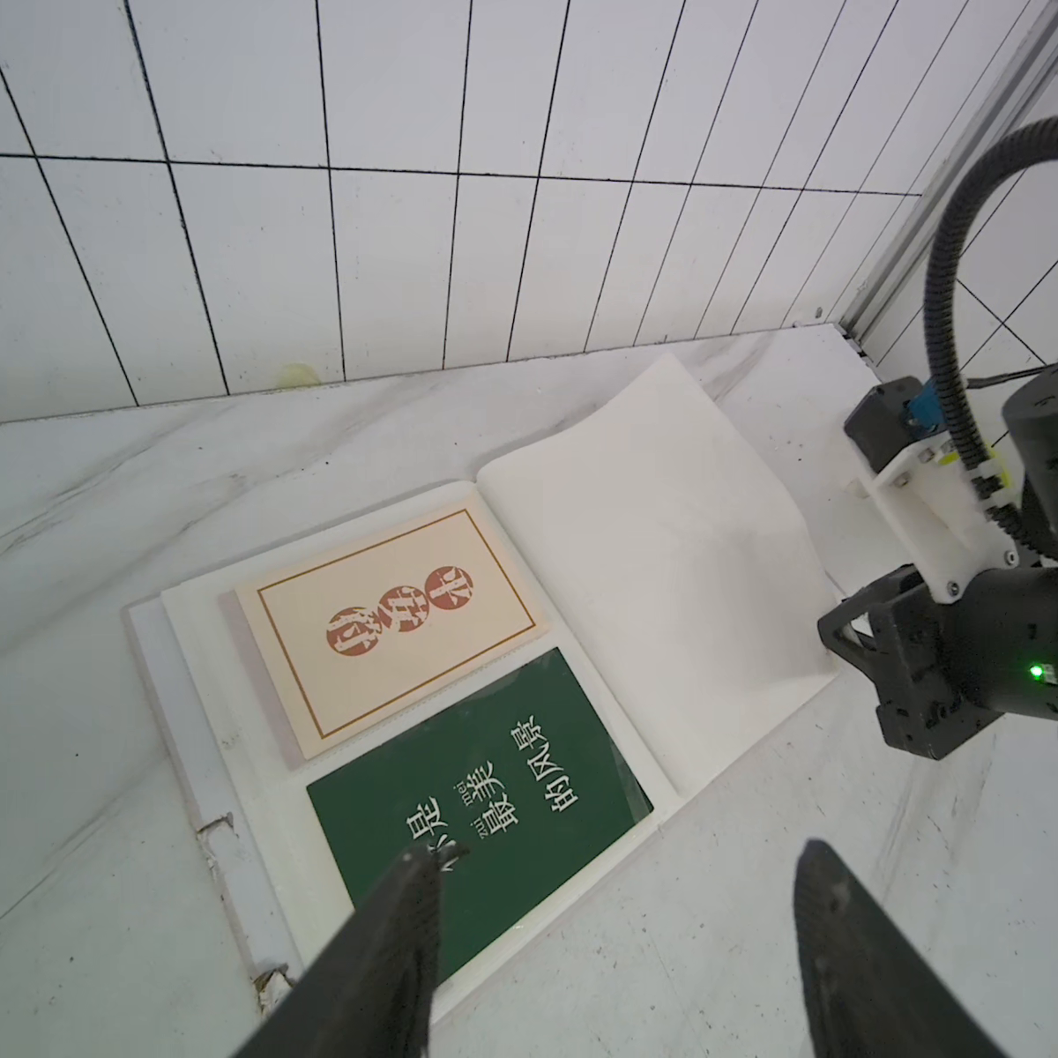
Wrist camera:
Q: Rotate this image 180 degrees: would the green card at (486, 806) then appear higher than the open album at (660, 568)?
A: yes
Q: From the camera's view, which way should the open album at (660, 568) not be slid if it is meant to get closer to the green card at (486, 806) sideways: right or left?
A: right
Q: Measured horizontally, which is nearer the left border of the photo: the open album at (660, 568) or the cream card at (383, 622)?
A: the cream card
